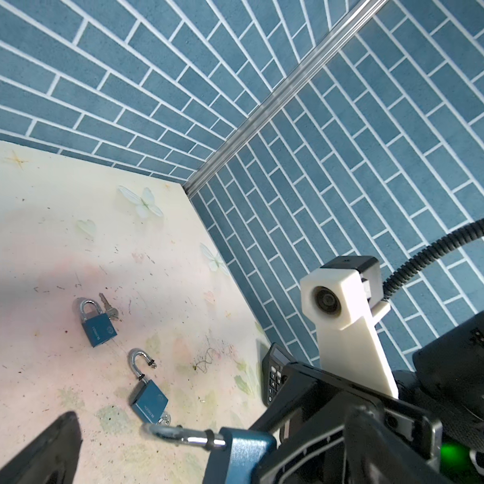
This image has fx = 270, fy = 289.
> Reading the photo row by row from the bottom, which of the padlock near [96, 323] or the lock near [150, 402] would you reach first?
the lock
> If the image is revealed gradually from the bottom up, which of the padlock or the lock appears last?
the padlock
